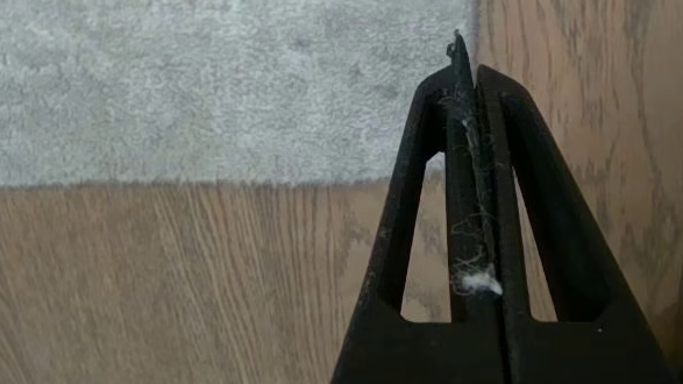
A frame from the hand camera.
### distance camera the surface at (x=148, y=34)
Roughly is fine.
48 cm.

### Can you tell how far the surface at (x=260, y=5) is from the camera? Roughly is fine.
46 cm.

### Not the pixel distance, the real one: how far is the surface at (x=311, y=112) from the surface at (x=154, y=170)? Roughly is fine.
12 cm.

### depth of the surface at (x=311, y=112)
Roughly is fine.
48 cm.

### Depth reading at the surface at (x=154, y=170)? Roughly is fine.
52 cm.

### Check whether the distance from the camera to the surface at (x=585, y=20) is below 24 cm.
No.

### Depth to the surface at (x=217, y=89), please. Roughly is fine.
49 cm.

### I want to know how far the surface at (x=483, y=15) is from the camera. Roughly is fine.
47 cm.

